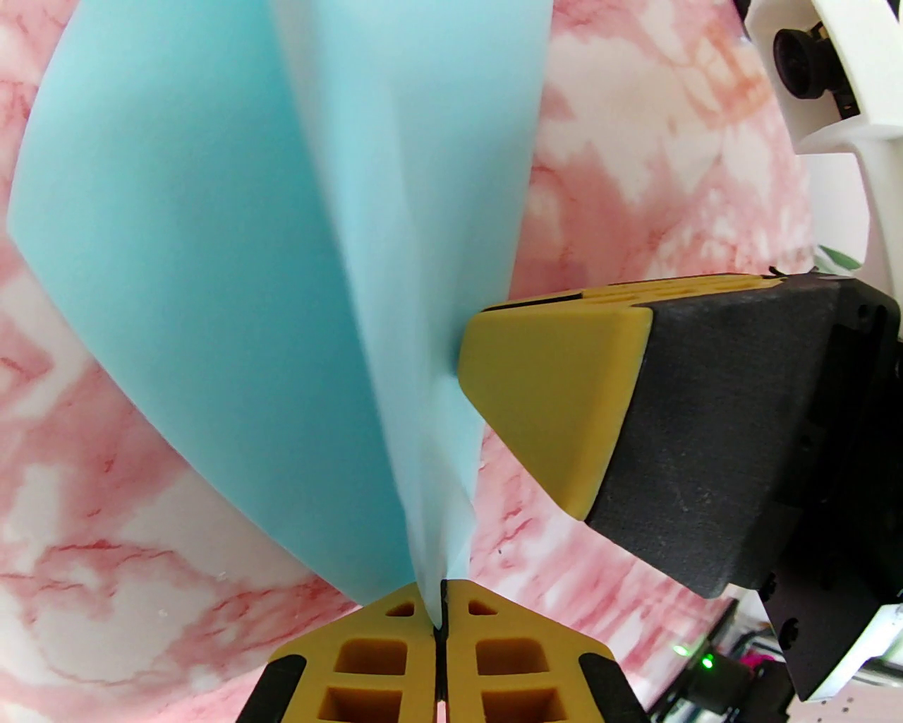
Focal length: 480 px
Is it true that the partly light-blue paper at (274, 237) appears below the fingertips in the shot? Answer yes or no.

No.

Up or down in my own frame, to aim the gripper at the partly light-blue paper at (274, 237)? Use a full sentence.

For pointing at the partly light-blue paper at (274, 237), the required vertical shift in the gripper frame is up.

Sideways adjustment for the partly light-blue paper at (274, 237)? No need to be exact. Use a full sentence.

The side offset from the fingertips to the partly light-blue paper at (274, 237) works out to 2 centimeters left.

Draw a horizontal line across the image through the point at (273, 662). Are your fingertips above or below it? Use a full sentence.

The fingertips appear above the point at (273, 662) in the image.

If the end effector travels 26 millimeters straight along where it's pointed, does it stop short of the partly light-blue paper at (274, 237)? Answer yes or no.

no

